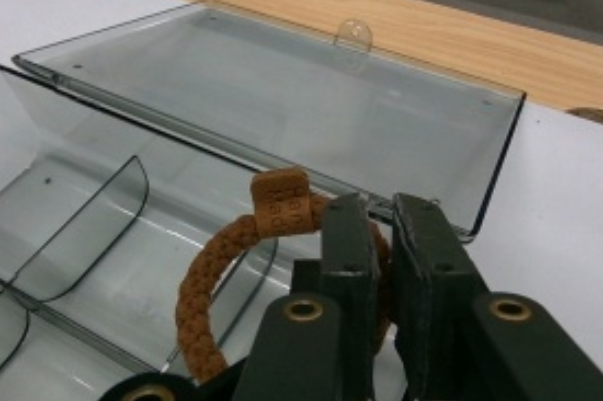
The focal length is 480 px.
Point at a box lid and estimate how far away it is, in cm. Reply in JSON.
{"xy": [281, 93], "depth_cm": 22.5}
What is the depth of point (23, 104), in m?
0.188
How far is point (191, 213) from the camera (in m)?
0.184
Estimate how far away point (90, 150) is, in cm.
19.0
